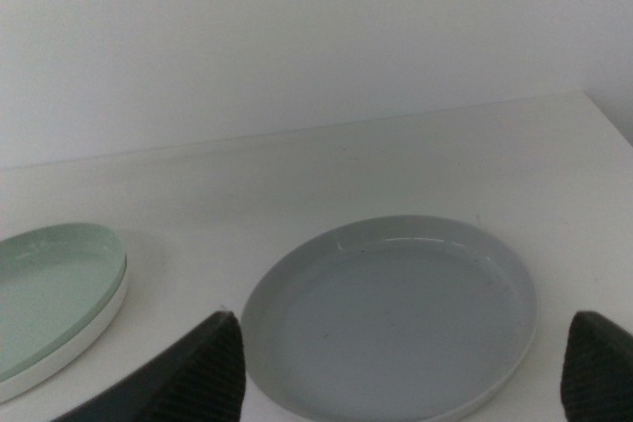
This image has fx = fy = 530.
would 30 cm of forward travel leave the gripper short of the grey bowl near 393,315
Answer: no
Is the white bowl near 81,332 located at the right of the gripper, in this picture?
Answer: no
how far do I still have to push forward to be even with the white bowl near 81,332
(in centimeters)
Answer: 20.2
